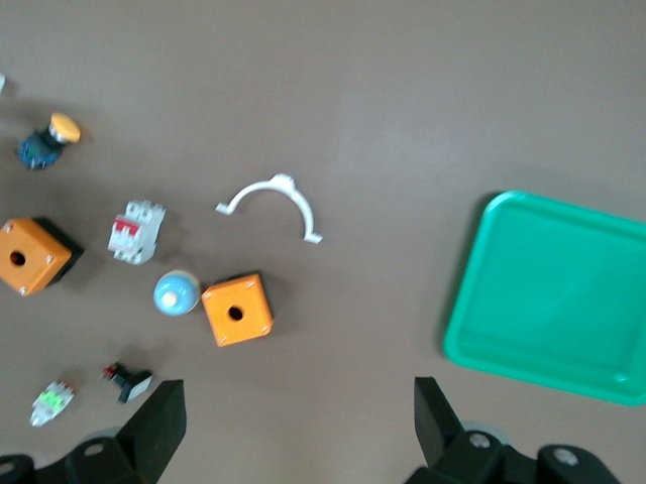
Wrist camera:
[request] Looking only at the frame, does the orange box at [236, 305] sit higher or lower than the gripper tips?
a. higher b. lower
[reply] a
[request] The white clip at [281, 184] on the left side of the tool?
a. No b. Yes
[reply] b
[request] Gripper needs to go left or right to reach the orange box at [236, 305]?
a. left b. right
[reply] a
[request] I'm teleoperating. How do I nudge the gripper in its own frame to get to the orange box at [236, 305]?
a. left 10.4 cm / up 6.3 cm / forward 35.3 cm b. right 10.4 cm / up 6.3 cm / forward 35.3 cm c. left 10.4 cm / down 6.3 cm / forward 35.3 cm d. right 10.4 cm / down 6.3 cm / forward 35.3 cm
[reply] c
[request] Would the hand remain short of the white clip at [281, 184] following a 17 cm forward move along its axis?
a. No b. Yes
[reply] b
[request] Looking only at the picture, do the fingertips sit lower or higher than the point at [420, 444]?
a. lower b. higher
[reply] b
